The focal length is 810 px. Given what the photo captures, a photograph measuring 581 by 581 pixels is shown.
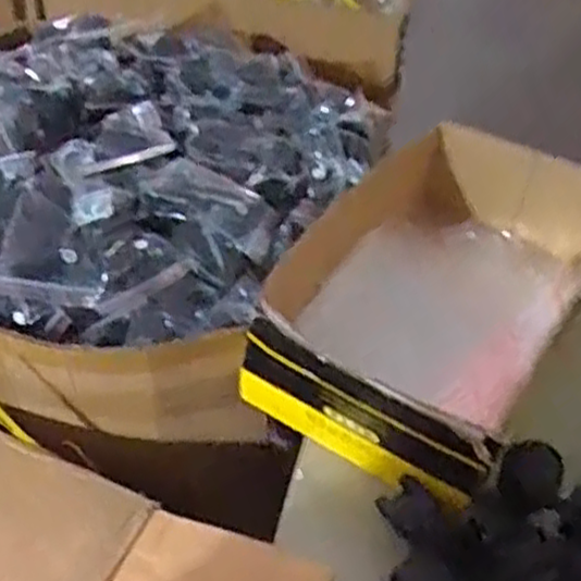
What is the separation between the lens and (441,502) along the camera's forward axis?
587mm

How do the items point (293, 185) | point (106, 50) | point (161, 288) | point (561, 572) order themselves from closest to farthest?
point (561, 572)
point (161, 288)
point (293, 185)
point (106, 50)

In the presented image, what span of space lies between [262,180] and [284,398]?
230 millimetres

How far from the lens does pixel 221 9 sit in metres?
1.070

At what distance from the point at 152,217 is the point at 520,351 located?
0.326 metres

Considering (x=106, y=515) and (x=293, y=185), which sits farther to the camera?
(x=293, y=185)

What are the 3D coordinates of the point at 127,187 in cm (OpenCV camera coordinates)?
(-14.5, -9.1, 72.4)

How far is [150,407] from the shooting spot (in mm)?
693

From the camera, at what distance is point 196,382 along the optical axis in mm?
684

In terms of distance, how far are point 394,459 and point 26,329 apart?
0.316 metres

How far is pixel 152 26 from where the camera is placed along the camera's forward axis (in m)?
0.949

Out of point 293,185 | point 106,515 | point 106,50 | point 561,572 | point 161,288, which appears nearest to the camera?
point 561,572

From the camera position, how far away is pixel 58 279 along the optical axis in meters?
0.670

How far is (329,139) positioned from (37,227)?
309 mm

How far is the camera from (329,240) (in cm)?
70.7

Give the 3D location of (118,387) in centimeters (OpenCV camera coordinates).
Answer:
(-14.5, 8.2, 67.1)

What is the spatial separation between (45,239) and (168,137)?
0.556 ft

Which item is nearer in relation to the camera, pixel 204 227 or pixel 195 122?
pixel 204 227

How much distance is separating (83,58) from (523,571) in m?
0.675

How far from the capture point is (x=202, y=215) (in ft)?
2.308

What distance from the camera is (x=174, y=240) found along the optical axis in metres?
0.701

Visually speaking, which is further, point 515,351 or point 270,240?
point 270,240

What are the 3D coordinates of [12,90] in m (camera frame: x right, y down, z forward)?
(-0.286, -0.205, 0.835)
